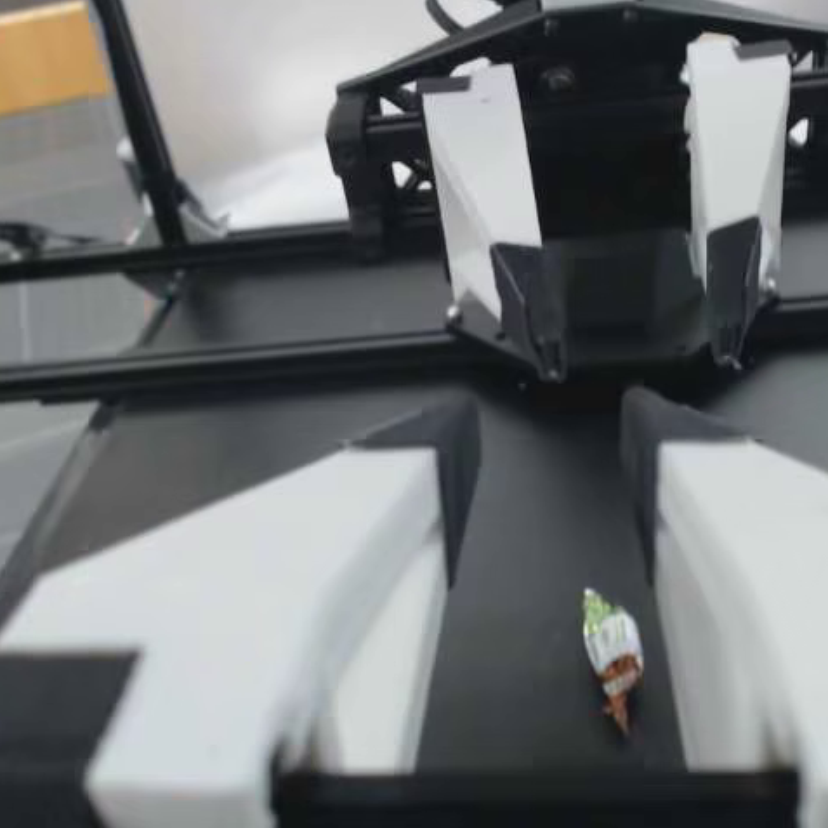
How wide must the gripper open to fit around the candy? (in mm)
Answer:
about 22mm
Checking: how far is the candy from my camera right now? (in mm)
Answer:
about 447mm
